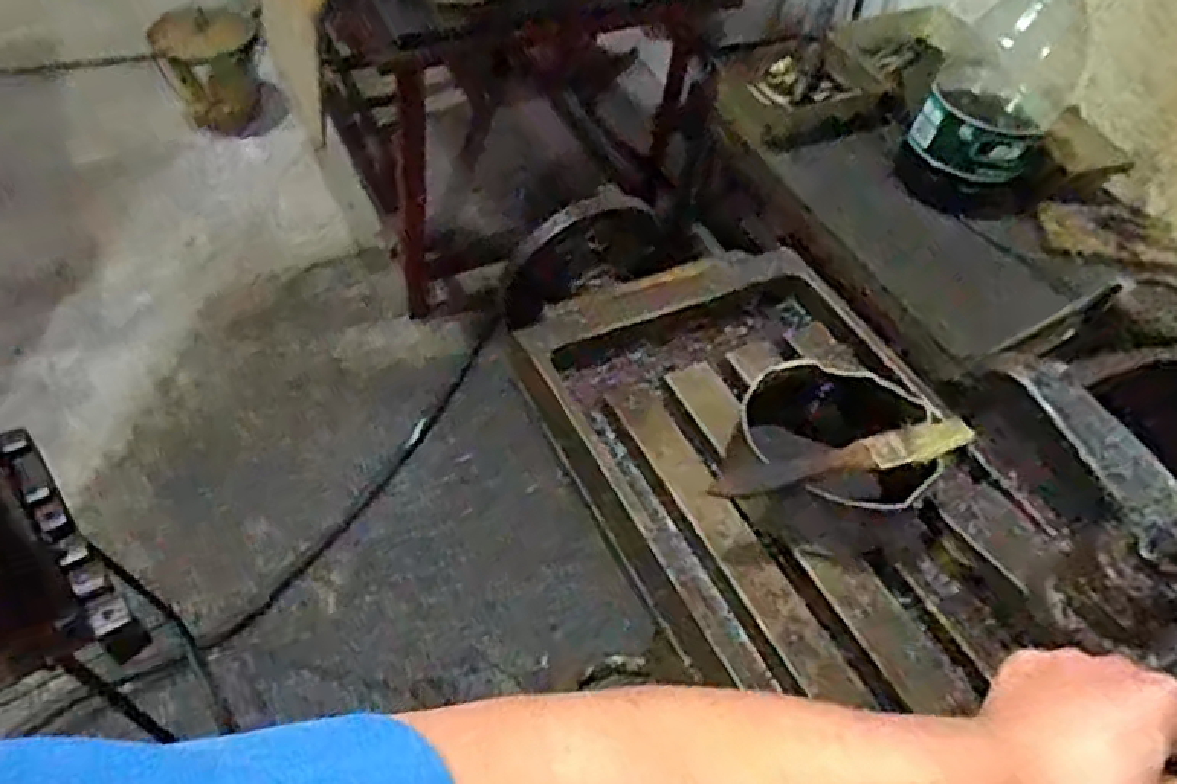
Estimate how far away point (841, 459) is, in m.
0.46
